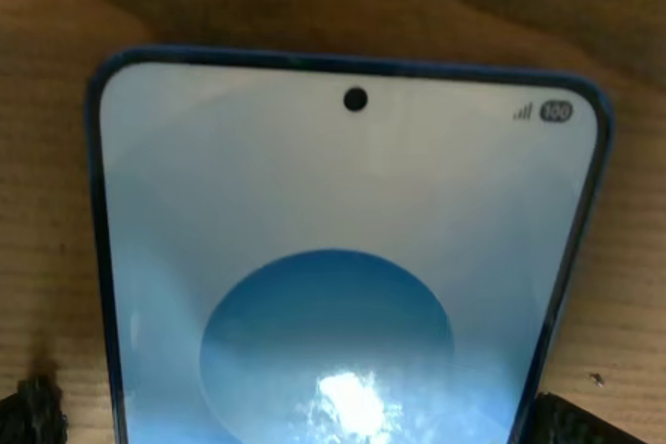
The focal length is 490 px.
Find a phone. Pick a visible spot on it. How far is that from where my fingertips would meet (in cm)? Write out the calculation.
Where the fingertips would meet: at (284, 422), depth ≈ 9.5 cm
Phone: at (342, 198), depth ≈ 7.4 cm
Ahead = object depth − fingertip depth = 7.4 − 9.5 = -2.1 cm
Right of the fingertips ≈ 0.9 cm
Down from the fingertips ≈ -4.2 cm
Straight-line distance = √(ahead² + right² + down²) = √((-2.1)² + 0.9² + (-4.2)²) = 4.8 cm
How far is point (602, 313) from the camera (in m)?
0.091
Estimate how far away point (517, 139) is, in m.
0.070
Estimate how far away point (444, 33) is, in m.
0.072
